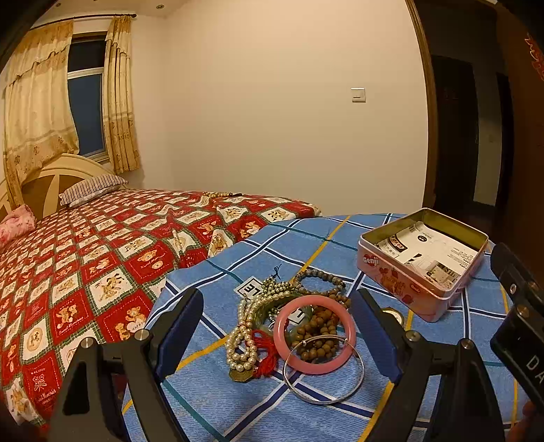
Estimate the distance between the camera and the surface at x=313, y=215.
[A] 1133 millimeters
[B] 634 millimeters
[B] 634 millimeters
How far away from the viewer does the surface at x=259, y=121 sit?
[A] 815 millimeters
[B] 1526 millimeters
[B] 1526 millimeters
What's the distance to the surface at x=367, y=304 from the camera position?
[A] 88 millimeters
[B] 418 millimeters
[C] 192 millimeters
[A] 88 millimeters
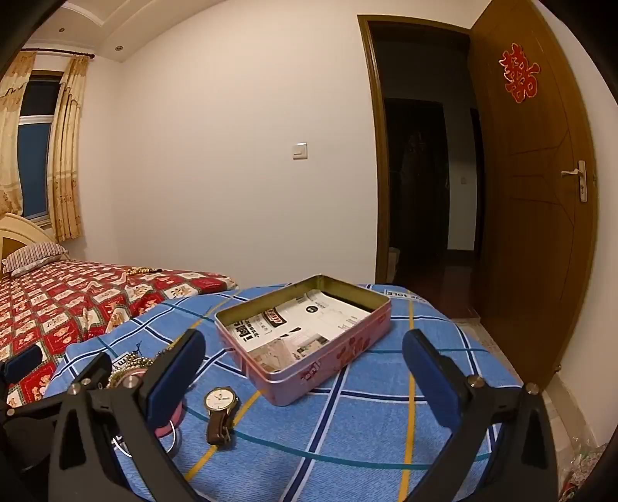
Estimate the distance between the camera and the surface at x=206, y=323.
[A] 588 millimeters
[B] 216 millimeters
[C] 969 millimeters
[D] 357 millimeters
[D] 357 millimeters
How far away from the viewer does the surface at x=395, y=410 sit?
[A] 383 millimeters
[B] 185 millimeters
[B] 185 millimeters
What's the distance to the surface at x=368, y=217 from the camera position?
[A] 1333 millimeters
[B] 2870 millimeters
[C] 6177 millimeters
[A] 1333 millimeters
